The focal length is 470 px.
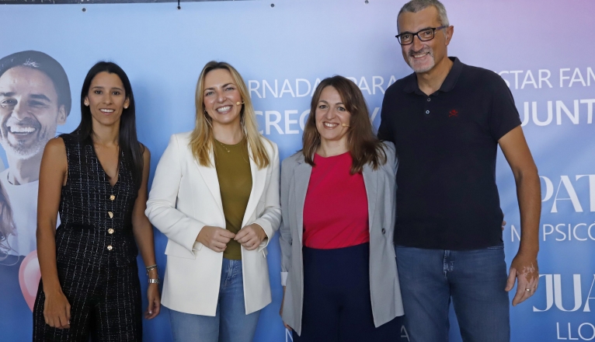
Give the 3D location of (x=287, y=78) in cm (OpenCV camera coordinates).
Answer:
(-6, -56, 286)

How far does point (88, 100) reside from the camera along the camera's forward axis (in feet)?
7.52

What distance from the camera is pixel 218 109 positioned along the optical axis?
2.29 m

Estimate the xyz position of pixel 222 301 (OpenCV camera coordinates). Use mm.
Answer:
(-352, 611, 2205)

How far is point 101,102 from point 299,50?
3.90ft

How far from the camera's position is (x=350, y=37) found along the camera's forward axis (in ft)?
9.29

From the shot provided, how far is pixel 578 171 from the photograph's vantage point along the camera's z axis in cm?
277

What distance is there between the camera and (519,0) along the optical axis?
9.16 feet

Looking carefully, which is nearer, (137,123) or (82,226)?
(82,226)

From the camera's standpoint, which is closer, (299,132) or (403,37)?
(403,37)

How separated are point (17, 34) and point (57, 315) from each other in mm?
1772

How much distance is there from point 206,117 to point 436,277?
1329 mm

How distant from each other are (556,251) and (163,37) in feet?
8.79

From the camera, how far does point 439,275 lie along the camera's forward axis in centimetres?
202

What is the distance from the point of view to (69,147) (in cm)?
220

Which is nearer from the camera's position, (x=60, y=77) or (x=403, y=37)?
(x=403, y=37)

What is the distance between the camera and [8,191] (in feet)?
9.22

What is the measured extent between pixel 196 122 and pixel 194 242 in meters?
0.60

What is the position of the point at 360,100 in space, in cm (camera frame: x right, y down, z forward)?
(30, -34, 224)

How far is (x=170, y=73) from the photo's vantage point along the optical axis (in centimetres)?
285

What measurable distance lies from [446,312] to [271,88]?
62.7 inches
